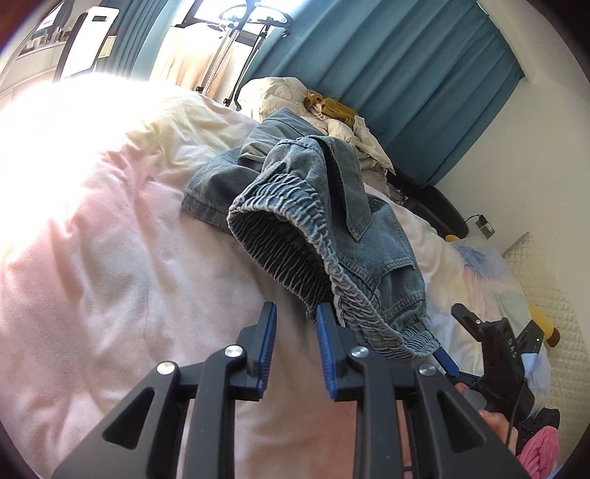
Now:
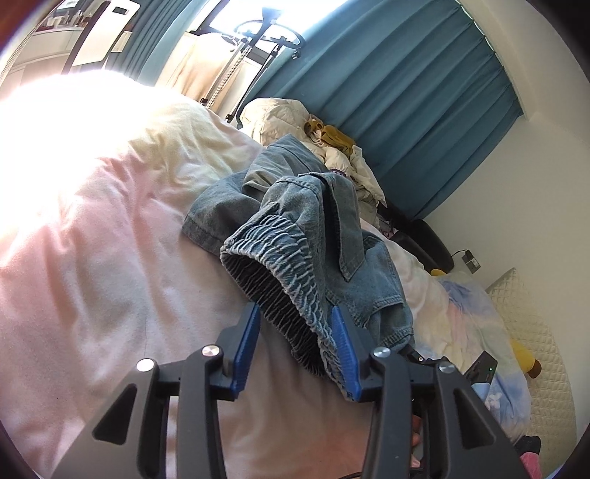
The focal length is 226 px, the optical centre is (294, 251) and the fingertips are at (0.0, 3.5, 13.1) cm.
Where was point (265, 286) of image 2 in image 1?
[271, 246]
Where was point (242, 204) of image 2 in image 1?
[236, 173]
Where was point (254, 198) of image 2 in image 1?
[249, 167]
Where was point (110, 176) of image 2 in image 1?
[108, 166]
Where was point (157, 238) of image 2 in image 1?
[157, 215]
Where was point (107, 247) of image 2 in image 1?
[108, 228]
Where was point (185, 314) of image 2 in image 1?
[185, 282]
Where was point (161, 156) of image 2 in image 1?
[157, 141]
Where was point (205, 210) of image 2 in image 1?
[202, 184]
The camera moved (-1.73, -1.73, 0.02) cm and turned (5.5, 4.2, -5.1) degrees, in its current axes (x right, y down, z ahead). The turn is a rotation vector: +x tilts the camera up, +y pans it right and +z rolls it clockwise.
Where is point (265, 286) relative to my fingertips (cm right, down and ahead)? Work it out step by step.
Same point in image 1: (271, 246)
Lens distortion: small
With the camera's turn undone = (271, 246) rotated by (-5.5, -4.2, 5.1) degrees = (254, 265)
Disparity in y = 265 - 286 = -21 px
Pixels from centre = 265 - 251 = 14 px
Depth = (focal length × move down - pixels from centre × move ahead) / disparity = (226 × (-1.73) - 14 × 0.02) / (-21) = (-390.98 - 0.28) / (-21) = -391.26 / (-21) = 18.6 cm
Right of the camera = (x - centre x) × depth / focal length = (265 - 294) × 18.6 / 226 = -2.4 cm
Down from the camera = (y - centre y) × depth / focal length = (286 - 251) × 18.6 / 226 = 2.9 cm
From the fingertips = (right, down, depth) - fingertips = (-2.4, 2.9, 18.6) - (0.0, 3.5, 13.1) = (-2.4, -0.6, 5.5) cm
Would the fingertips close on that exact spot? no
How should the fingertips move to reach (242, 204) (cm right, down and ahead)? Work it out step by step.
Same point in image 1: (236, 173)
Lens distortion: too large to triangulate
Depth by eye ≈ 22.2 cm
Right of the camera ≈ -5.3 cm
Down from the camera ≈ -4.8 cm
From the fingertips = (right, down, depth) - fingertips = (-5.3, -4.8, 22.2) - (0.0, 3.5, 13.1) = (-5.3, -8.3, 9.1) cm
Would the fingertips close on that exact spot? no
